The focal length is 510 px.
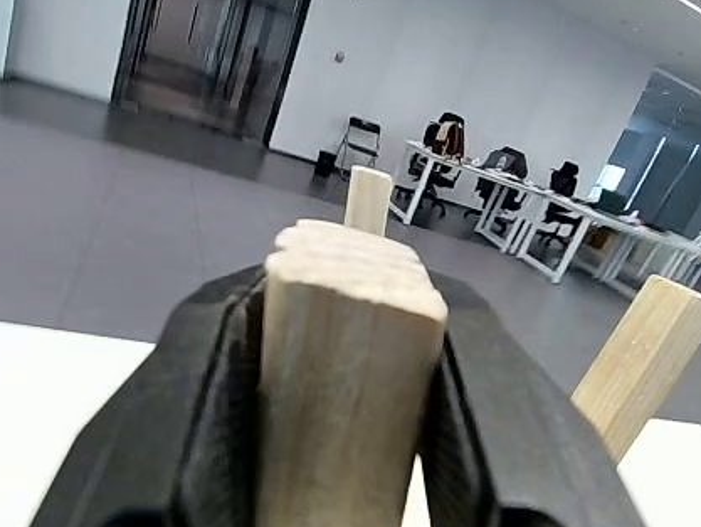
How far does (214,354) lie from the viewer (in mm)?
64

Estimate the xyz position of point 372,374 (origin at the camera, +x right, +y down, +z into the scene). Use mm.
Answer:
(3, 15, 67)

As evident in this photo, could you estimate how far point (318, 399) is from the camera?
0.226ft

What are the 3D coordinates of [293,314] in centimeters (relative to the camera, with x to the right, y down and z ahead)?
(-0.7, 0.6, 6.6)

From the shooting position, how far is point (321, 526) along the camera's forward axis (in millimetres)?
74

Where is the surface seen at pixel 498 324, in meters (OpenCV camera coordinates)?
(0.021, 0.009, 0.071)

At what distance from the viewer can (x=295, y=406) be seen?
0.070 meters

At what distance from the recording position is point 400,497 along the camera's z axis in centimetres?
7.7

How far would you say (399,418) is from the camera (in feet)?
0.230

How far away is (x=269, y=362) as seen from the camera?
0.069m

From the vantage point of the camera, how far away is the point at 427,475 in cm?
7.5

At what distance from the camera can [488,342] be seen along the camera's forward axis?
66 mm
